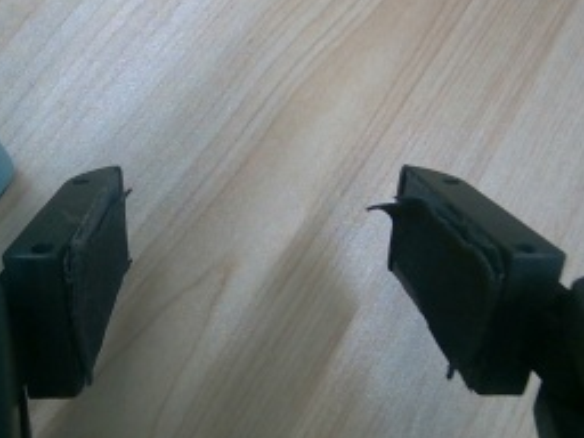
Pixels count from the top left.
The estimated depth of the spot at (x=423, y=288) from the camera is 0.094 metres.
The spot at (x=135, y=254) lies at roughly 0.112 metres from the camera.
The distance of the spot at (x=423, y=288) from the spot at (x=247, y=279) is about 0.041 metres.
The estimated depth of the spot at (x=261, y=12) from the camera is 0.137 metres.
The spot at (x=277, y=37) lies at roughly 0.136 metres from the camera.
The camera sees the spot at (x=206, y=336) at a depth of 0.111 metres.
